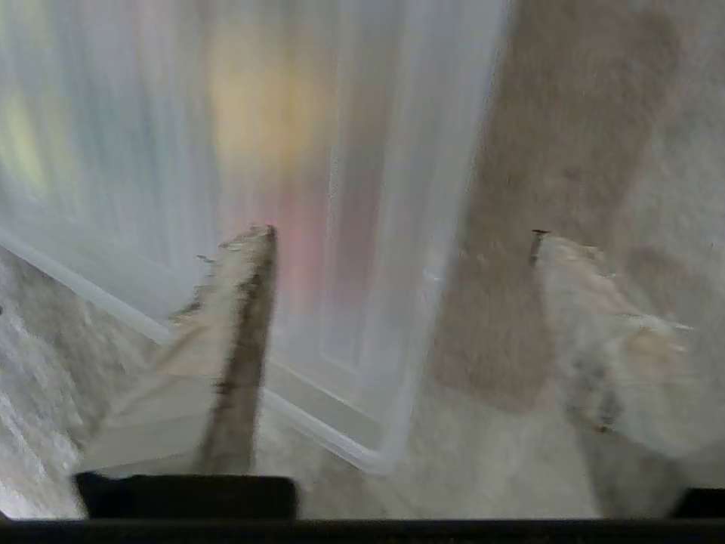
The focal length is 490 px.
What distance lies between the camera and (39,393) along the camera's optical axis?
562mm

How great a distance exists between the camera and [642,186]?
0.581 feet

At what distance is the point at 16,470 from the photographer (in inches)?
29.49

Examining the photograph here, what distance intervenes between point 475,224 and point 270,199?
115 mm

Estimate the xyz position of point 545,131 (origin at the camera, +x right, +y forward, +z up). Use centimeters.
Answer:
(7.0, 18.5, 5.4)

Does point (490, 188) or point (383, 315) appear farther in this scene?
point (383, 315)

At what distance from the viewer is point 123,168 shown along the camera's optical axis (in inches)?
12.45

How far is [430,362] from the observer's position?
0.26 metres

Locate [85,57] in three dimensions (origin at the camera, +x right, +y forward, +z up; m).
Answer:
(-0.167, 0.291, 0.130)

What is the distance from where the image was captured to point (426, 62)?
0.20m

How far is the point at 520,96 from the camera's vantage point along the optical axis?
184mm

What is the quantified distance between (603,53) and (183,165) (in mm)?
225

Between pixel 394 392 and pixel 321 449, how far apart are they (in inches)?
3.64

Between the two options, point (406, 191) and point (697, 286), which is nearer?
point (697, 286)

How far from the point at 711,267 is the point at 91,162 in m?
0.36

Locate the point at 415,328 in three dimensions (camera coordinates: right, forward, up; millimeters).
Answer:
(27, 254, -29)

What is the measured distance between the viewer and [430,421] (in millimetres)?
276

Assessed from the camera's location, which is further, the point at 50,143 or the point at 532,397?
the point at 50,143

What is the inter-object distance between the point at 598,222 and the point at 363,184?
105mm

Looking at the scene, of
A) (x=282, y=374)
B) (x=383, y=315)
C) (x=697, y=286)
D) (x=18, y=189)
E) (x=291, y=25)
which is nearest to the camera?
(x=697, y=286)

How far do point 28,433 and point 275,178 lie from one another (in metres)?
0.62

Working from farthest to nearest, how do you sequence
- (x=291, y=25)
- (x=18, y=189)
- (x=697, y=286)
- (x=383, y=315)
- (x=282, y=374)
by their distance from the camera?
1. (x=18, y=189)
2. (x=282, y=374)
3. (x=383, y=315)
4. (x=291, y=25)
5. (x=697, y=286)

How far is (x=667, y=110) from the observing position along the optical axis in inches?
6.47
